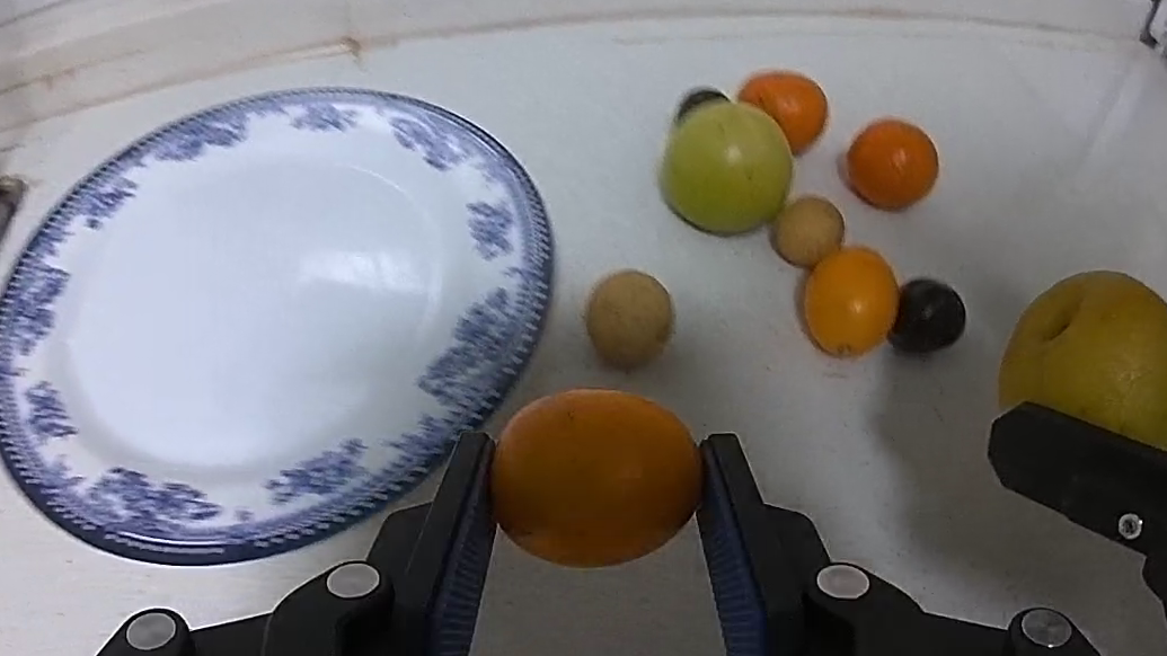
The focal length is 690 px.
Q: From the camera, how far is the green apple at pixel (726, 168) (metres)? A rough figure will do. Answer in JSON.
A: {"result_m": 0.24}
Q: The green apple at pixel (726, 168) width (metres)? A rough figure will do. Answer in JSON.
A: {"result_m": 0.05}
Q: How wide is the orange at pixel (592, 473) where the fingers would close on it (metres)? A rough figure will do. Answer in JSON.
A: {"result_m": 0.04}
Q: Is the blue-patterned plate at pixel (265, 504) farther from the camera than the table at pixel (998, 141), or is it the other way around? Answer in JSON.
A: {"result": "table"}
Q: What depth would a depth sensor at the camera report for the orange at pixel (592, 473) (metres)? A rough figure will do. Answer in JSON.
A: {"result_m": 0.10}
